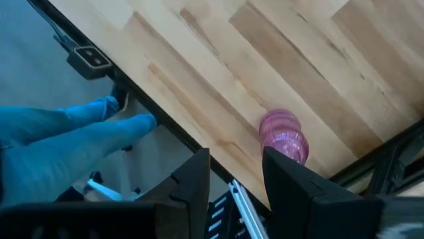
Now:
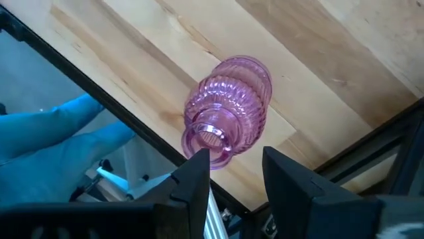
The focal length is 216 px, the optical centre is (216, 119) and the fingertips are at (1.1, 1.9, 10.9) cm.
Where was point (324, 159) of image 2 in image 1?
[326, 176]
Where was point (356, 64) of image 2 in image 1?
[350, 120]
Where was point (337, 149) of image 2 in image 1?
[335, 170]
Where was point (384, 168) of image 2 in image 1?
[364, 184]
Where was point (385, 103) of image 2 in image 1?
[365, 144]
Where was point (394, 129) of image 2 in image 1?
[371, 159]
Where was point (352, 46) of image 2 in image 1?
[348, 110]
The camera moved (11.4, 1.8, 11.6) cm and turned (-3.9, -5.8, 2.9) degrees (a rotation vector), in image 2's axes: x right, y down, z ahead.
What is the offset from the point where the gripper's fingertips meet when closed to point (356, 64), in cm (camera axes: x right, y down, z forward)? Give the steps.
In image 1: (350, 120)
Lens distortion: small
Corrected for the turn = (350, 120) rotated by (3.9, 5.8, -2.9) degrees = (382, 97)
Shift in y = 97 - 64 = 33 px
Pixels from centre = 97 - 119 = -22 px
Depth = (focal length * move down - pixels from centre * move ahead) / shift = (216 * 1.8 - (-22) * 11.6) / 33 = (388.8 - (-255.2)) / 33 = 644 / 33 = 19.5 cm
Right of the camera ≈ 12.8 cm
Down from the camera ≈ -5.0 cm
Offset = (right, down, depth) - fingertips = (12.8, -5.0, 19.5) - (1.1, 1.9, 10.9) = (11.7, -6.9, 8.6) cm
Between the fingers? no
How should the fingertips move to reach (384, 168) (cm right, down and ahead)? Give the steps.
In image 1: (364, 184)
Lens distortion: small
Corrected for the turn = (364, 184) rotated by (3.9, 5.8, -2.9) degrees = (399, 164)
Shift in x = 399 - 384 = 15 px
Pixels from centre = 399 - 216 = 183 px
Depth = (focal length * move right - pixels from centre * move ahead) / shift = (216 * 11.4 - 183 * 11.6) / 15 = (2462.4 - 2122.8) / 15 = 339.6 / 15 = 22.6 cm
Right of the camera ≈ 17.8 cm
Down from the camera ≈ 5.2 cm
Offset = (right, down, depth) - fingertips = (17.8, 5.2, 22.6) - (1.1, 1.9, 10.9) = (16.7, 3.3, 11.7) cm
Between the fingers? no
